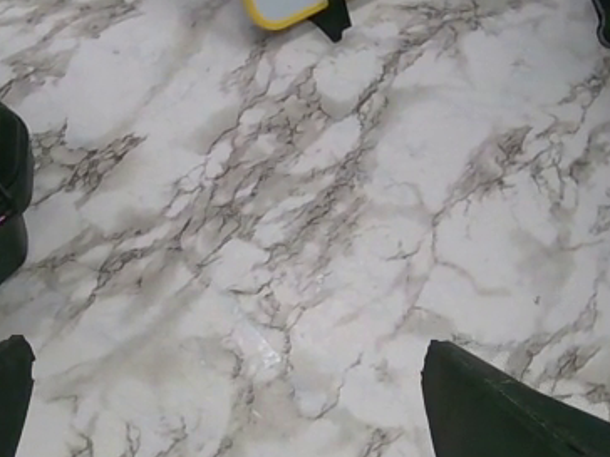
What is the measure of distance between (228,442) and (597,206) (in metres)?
0.340

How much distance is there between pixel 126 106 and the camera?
1.585 feet

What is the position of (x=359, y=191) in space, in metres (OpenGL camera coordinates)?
(0.039, 0.026, -0.489)

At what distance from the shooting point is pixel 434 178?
1.669 feet

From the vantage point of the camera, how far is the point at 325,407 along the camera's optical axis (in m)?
0.406

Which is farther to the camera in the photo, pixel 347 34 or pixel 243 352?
pixel 347 34

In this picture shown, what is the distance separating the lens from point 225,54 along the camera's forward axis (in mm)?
525

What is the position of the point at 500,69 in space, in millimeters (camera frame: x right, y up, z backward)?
(164, 133, -577)

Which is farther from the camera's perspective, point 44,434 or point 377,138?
point 377,138

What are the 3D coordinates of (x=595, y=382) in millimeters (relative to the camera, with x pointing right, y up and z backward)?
(197, -105, -453)

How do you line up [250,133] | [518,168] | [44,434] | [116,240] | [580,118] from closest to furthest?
[44,434], [116,240], [250,133], [518,168], [580,118]

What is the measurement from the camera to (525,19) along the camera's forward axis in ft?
2.013

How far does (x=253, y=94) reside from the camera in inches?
20.13

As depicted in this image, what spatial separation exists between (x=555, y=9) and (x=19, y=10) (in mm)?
467

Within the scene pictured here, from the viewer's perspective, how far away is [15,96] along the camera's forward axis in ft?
1.536

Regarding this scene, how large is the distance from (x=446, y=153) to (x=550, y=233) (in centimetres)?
9.8

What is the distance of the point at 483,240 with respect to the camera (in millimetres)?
490

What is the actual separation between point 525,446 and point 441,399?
44 millimetres

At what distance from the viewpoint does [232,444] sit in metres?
0.382

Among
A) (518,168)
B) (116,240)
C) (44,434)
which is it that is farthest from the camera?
(518,168)

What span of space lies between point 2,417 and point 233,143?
0.375m

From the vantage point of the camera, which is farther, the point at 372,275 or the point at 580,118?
the point at 580,118

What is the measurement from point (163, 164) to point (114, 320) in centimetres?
12.1
